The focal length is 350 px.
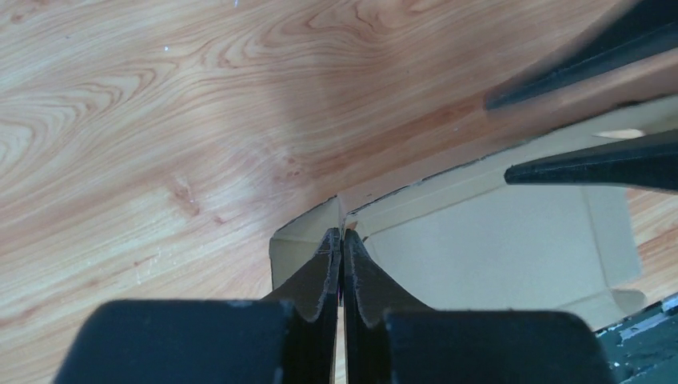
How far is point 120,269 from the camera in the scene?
283 millimetres

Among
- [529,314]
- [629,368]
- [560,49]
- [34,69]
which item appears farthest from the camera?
[629,368]

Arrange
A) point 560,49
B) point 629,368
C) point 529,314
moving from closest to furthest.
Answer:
point 529,314 < point 560,49 < point 629,368

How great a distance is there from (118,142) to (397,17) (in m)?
0.24

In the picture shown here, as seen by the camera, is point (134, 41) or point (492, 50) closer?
point (134, 41)

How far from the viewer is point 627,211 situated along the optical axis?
0.33 metres

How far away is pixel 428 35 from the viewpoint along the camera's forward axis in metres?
0.29

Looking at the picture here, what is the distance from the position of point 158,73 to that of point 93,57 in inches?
1.85

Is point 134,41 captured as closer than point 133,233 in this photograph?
Yes

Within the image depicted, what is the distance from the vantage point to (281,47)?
0.28m

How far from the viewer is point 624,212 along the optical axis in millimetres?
331

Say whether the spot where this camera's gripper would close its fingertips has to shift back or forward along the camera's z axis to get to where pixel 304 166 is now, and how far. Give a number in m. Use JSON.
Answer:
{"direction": "forward", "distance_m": 0.142}

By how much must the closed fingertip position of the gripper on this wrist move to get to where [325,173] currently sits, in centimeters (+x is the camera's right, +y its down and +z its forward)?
(-1.6, -3.6, 14.5)

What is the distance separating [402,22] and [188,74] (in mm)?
177

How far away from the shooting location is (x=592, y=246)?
32.6 cm

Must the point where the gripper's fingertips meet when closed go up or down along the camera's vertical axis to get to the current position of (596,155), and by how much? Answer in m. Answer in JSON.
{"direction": "up", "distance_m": 0.030}

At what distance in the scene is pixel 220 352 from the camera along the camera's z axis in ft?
0.10

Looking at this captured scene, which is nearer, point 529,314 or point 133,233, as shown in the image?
point 529,314

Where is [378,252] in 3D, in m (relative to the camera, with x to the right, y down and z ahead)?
(0.029, 0.049, 0.300)

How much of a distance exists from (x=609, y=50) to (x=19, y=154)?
1.186 feet

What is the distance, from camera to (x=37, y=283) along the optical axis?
0.28 meters

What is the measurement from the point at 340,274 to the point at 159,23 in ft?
0.86

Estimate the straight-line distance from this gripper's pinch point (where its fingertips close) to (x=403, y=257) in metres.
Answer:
0.17

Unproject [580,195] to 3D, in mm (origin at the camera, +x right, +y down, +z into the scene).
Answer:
(217, 0, 317)

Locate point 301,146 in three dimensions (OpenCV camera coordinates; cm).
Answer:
(-3.7, -4.1, 28.8)

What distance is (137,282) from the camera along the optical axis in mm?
287

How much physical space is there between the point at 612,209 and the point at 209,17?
39.5 cm
